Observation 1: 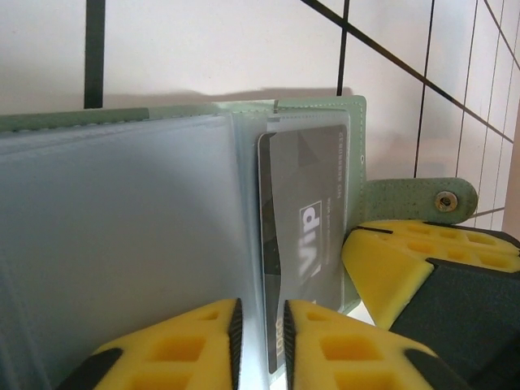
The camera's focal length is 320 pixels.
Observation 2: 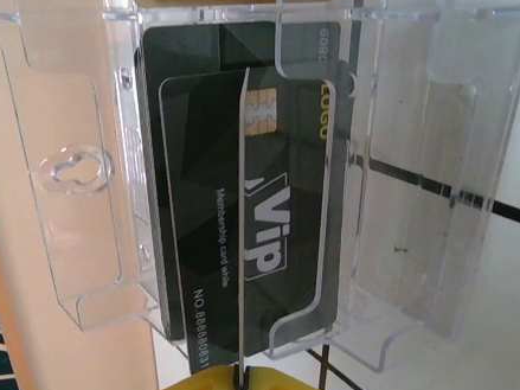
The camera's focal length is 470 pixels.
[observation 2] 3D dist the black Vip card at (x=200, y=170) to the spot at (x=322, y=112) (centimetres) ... 3.5
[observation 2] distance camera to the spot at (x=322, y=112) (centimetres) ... 12.4
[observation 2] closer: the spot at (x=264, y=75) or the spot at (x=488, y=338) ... spot at (x=264, y=75)
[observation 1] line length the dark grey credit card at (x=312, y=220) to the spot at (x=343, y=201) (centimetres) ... 2.5
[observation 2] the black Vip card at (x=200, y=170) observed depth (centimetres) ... 12.0
